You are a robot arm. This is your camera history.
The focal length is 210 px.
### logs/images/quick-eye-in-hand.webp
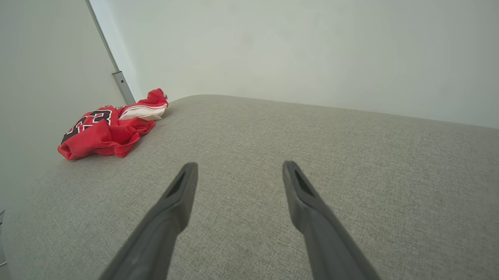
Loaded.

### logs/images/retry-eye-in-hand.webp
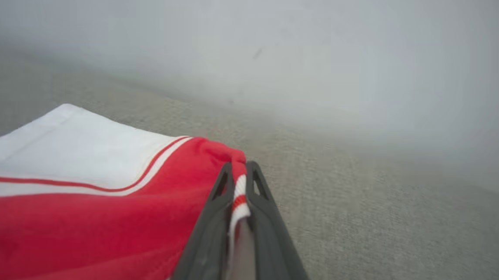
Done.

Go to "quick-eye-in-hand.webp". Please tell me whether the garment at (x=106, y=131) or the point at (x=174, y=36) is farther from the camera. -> point at (x=174, y=36)
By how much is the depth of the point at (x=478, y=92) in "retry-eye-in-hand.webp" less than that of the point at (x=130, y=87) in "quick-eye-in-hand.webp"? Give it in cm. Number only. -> 78.1
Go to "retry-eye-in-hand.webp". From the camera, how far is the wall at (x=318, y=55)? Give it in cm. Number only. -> 23.5
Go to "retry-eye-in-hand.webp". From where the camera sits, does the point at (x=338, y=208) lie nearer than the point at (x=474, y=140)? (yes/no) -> Yes
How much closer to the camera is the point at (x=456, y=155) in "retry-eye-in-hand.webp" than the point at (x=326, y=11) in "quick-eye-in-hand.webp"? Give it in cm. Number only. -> 15.0
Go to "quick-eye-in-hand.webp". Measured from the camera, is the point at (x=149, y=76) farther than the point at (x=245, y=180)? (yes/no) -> Yes
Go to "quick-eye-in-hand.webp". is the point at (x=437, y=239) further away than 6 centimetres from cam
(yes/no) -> Yes
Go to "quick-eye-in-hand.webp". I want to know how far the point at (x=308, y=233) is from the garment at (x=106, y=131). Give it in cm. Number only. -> 35.1
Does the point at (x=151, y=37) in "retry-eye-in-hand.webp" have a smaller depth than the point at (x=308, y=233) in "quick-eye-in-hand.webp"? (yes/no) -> No
